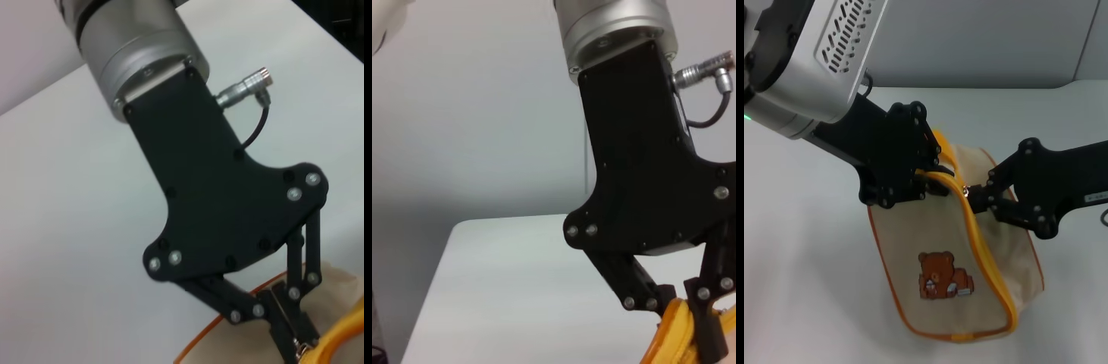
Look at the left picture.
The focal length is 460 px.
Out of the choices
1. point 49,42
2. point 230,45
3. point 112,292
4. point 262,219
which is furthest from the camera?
point 49,42

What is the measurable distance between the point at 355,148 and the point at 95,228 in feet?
0.990

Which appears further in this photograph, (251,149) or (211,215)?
(251,149)

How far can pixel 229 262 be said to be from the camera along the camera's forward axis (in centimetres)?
19.6

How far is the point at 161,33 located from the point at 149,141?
0.163ft

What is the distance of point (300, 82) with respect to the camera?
1.799 feet

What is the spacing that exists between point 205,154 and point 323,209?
0.277 m

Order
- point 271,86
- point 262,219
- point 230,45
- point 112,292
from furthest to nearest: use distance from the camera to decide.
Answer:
point 230,45 > point 271,86 > point 112,292 > point 262,219

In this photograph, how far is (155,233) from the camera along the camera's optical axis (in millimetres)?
510

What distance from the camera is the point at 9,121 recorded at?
0.757 m

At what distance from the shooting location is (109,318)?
0.474m

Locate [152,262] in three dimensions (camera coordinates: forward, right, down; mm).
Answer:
(205, -13, 36)

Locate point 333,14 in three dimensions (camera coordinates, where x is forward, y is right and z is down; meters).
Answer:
(1.680, 0.543, -0.604)

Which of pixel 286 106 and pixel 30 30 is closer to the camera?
pixel 286 106

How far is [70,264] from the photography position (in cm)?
53.5

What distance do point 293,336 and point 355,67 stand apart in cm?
40.1

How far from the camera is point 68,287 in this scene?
1.695 feet

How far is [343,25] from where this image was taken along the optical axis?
169.7 cm

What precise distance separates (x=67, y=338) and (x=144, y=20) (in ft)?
1.217

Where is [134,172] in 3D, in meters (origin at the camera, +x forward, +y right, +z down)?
(0.576, -0.059, -0.012)

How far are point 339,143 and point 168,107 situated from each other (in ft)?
1.041

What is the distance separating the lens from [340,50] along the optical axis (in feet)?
1.808
